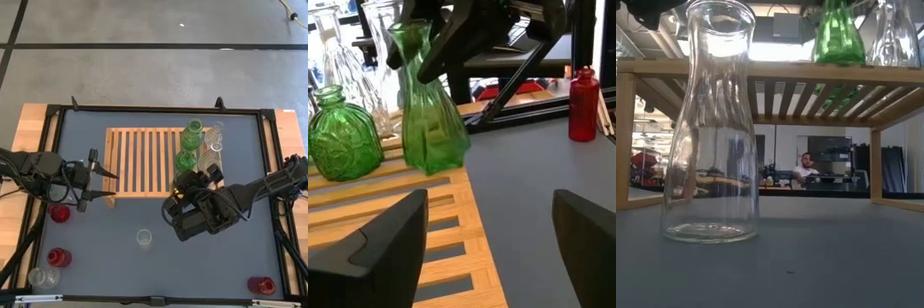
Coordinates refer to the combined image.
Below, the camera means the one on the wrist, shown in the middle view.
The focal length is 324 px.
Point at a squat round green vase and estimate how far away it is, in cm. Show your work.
Position in the image: (341, 137)
Edges: (326, 87), (355, 178)
Span in pixels = sqrt((355 - 326)**2 + (178 - 87)**2) = 96 px
Real span ~ 8.8 cm
Depth = focal length * real span / span in pixels = 324 * 8.8 / 96 = 29.7 cm
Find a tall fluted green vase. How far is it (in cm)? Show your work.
Position in the image: (426, 103)
Edges: (420, 19), (439, 171)
Span in pixels = sqrt((439 - 420)**2 + (171 - 19)**2) = 153 px
Real span ~ 13.0 cm
Depth = focal length * real span / span in pixels = 324 * 13.0 / 153 = 27.5 cm
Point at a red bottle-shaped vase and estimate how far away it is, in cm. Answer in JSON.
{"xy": [583, 103], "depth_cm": 59.7}
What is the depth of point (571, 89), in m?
0.603
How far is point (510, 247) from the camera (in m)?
0.422
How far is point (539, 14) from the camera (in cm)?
23.8
